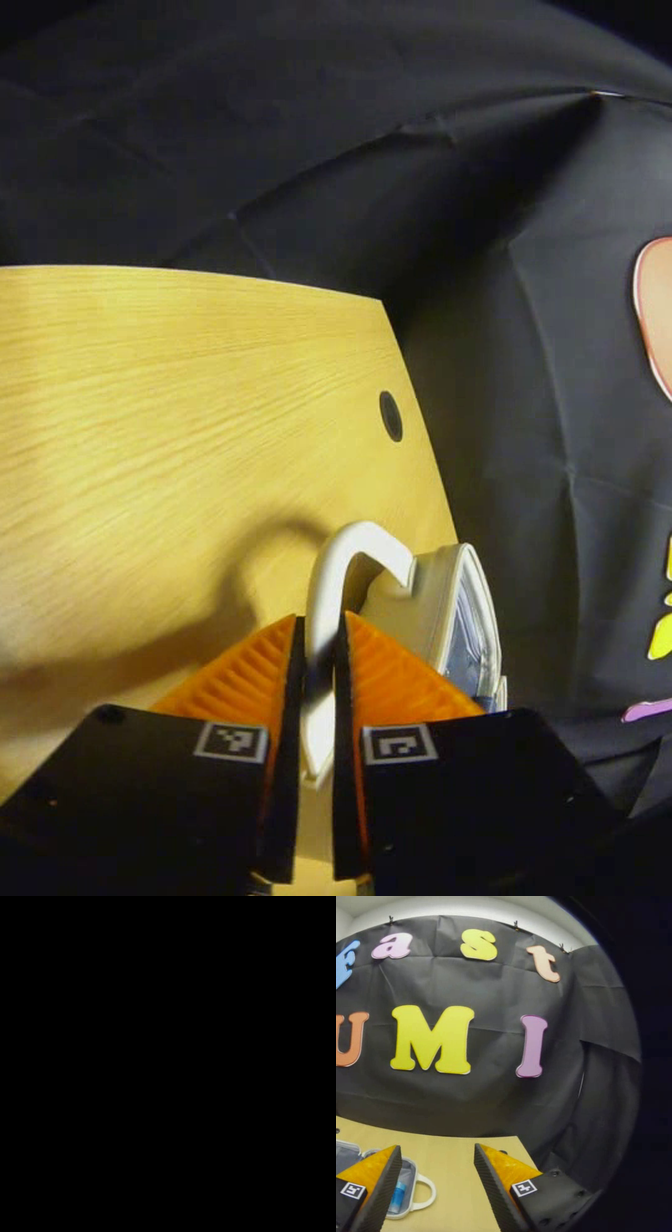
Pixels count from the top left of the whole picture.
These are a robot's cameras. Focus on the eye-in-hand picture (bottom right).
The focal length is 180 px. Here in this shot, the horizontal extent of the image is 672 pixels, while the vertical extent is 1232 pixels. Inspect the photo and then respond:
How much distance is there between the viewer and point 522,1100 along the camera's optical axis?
859 millimetres

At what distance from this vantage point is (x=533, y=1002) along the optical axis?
32.55 inches

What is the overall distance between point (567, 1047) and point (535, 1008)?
11.36 inches

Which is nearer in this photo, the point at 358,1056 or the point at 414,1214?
the point at 414,1214

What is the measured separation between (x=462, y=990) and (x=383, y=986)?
381mm

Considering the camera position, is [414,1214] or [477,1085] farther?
[477,1085]

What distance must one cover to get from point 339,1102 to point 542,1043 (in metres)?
1.106

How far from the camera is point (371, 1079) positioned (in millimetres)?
643

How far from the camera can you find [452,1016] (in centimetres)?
71.8

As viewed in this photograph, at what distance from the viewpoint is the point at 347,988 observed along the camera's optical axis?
0.565 m

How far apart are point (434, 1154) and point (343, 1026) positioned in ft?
2.744

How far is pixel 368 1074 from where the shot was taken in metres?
0.639

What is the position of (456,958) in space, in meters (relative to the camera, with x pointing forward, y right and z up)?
(0.706, -0.164, 0.590)

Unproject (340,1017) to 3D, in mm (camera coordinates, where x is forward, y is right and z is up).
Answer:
(565, -758, 311)

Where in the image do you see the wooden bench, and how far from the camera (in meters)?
[463, 1198], 0.407 meters

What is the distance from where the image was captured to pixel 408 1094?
0.697 meters

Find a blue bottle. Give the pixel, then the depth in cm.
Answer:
[398,1195], 29.8 cm

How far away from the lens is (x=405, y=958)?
63.6 cm

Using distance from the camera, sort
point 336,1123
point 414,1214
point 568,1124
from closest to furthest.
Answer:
1. point 414,1214
2. point 336,1123
3. point 568,1124
